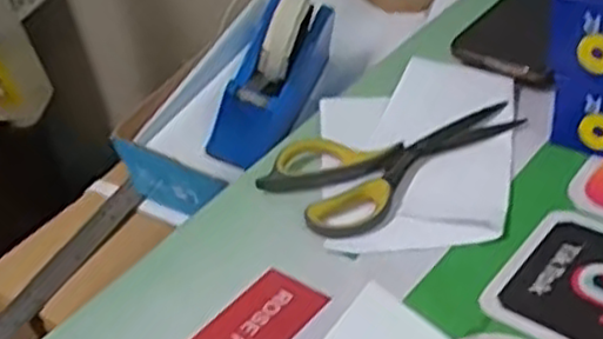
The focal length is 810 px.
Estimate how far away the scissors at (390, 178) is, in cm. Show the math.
Edges: (271, 168), (525, 122)
Actual size parallel to the image plane ~ 16.3 cm
Size in the image = sqrt((525 - 271)**2 + (168 - 122)**2) = 258 px
Distance = focal length * actual size / size in the image = 810 * 16.3 / 258 = 51.2 cm
